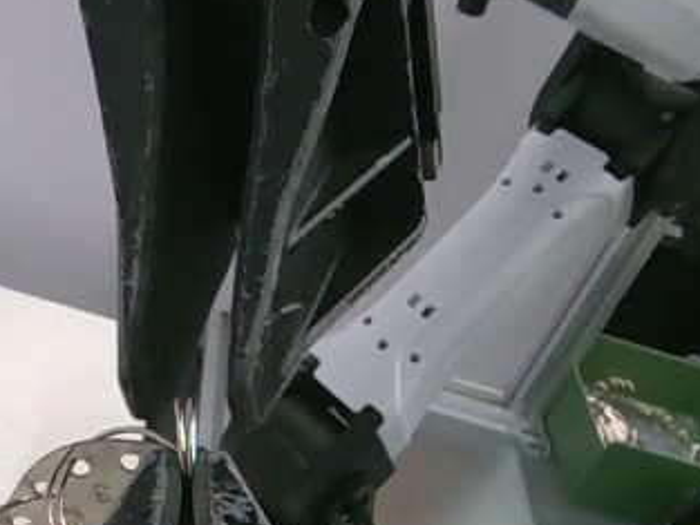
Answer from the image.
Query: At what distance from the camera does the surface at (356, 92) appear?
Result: about 22.7 centimetres
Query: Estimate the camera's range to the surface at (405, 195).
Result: about 23.8 centimetres
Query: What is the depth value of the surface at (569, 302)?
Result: about 86.9 centimetres
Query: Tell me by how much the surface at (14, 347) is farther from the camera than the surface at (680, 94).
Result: about 16.0 centimetres
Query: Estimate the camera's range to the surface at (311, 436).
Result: about 51.4 centimetres
